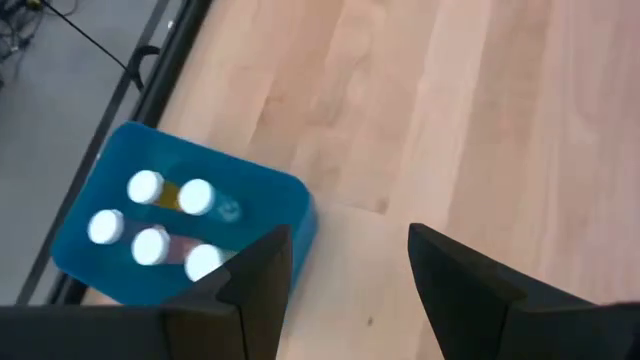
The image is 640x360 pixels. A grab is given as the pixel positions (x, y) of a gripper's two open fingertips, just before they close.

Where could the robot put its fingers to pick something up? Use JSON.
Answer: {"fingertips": [[204, 232], [228, 177]]}

